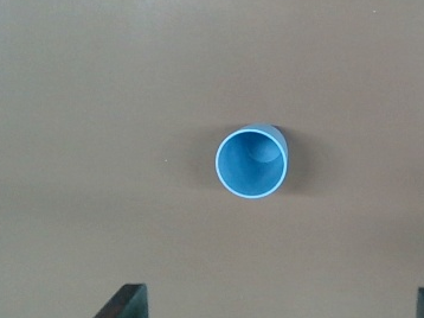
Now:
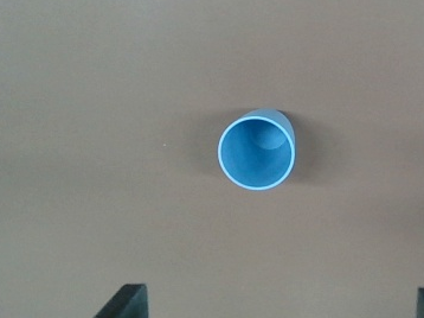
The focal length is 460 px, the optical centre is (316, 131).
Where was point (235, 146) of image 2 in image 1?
[231, 159]
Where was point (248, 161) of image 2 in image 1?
[243, 173]
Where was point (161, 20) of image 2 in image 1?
[162, 44]
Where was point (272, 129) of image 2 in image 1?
[267, 143]
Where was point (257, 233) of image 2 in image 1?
[255, 243]
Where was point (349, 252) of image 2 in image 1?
[343, 259]
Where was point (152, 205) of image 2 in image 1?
[154, 218]
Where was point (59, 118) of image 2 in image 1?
[67, 137]
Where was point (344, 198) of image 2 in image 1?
[336, 208]
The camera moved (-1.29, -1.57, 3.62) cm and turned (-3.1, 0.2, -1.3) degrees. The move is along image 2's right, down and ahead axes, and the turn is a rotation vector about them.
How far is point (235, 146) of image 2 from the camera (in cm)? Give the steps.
Same point in image 1: (231, 159)
Lens distortion: small
Without the rotation = (231, 159) rotated by (3.1, -0.2, 1.3) degrees = (229, 132)
Disparity in y = 132 - 146 = -14 px
Pixels from centre = 132 - 131 = 1 px
Depth = (focal length × move down - pixels from centre × move ahead) / disparity = (460 × (-1.57) - 1 × 3.62) / (-14) = (-722.2 - 3.62) / (-14) = -725.82 / (-14) = 51.8 cm
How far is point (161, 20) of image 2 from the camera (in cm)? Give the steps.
Same point in image 1: (162, 44)
Lens distortion: small
Without the rotation = (162, 44) rotated by (3.1, -0.2, 1.3) degrees = (161, 14)
Disparity in y = 14 - 20 = -6 px, too small to triangulate
Depth by eye ≈ 54.5 cm
